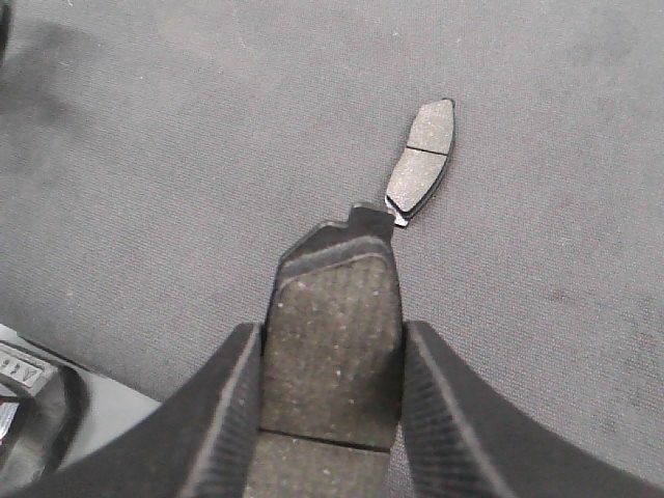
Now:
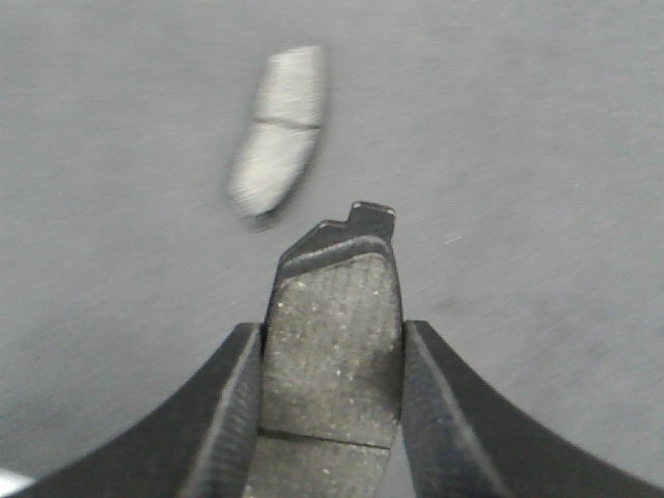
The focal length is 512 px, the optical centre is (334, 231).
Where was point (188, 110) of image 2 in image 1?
[352, 143]
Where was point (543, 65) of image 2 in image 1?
[635, 119]
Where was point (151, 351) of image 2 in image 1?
hidden
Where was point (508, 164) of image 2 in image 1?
[609, 189]
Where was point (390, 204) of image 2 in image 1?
[507, 215]
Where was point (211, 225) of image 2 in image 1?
hidden
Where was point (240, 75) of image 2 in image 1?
[392, 121]
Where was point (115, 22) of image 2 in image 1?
[306, 87]
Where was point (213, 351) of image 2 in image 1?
hidden
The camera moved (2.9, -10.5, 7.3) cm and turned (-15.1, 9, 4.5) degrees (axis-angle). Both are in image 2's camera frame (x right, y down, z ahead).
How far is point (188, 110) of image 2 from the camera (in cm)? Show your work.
In image 1: (352, 143)
Lens distortion: small
Without the rotation = (352, 143) rotated by (15.1, -9, -4.5) degrees = (256, -6)
Disparity in y = -6 - 110 = -116 px
Pixels from centre = -6 - 231 = -237 px
Depth = (focal length * move down - pixels from centre * move ahead) / disparity = (512 * (-10.5) - (-237) * 7.3) / (-116) = (-5376 - (-1730.1)) / (-116) = -3645.9 / (-116) = 31.4 cm
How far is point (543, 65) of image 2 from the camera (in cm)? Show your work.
In image 1: (635, 119)
Lens distortion: small
Without the rotation = (635, 119) rotated by (15.1, -9, -4.5) degrees = (544, -41)
Disparity in y = -41 - 65 = -106 px
Pixels from centre = -41 - 231 = -272 px
Depth = (focal length * move down - pixels from centre * move ahead) / disparity = (512 * (-10.5) - (-272) * 7.3) / (-106) = (-5376 - (-1985.6)) / (-106) = -3390.4 / (-106) = 32.0 cm
